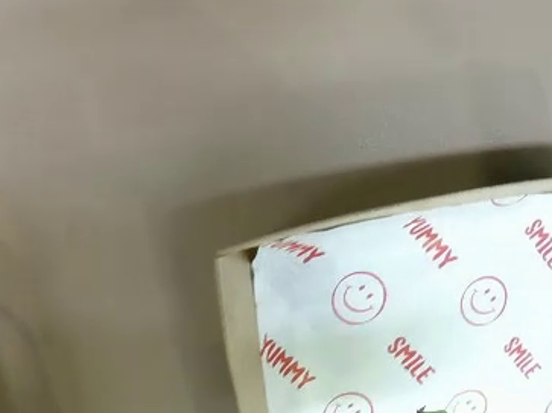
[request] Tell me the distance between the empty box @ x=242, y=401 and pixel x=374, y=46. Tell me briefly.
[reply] My estimate is 11.5 cm.
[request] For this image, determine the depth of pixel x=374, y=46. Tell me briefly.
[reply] Approximately 16.2 cm.
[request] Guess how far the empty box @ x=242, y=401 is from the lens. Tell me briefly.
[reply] Maybe 15.9 cm.
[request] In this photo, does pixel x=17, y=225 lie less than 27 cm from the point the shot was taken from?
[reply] yes
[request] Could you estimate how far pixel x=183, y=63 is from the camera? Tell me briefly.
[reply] That's 15.7 cm.
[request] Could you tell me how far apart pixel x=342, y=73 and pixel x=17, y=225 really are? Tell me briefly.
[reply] 11.0 cm
